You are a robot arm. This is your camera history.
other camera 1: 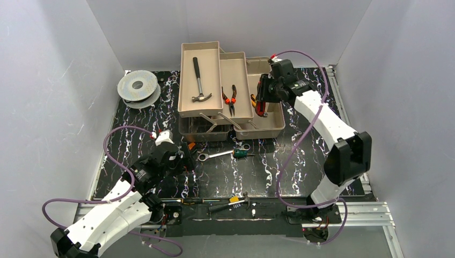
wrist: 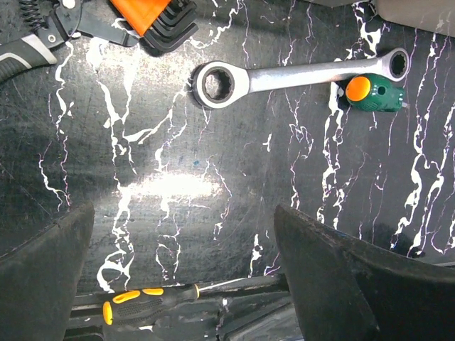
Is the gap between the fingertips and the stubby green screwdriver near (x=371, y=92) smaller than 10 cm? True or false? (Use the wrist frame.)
False.
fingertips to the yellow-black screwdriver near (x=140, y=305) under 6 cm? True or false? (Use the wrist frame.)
False.
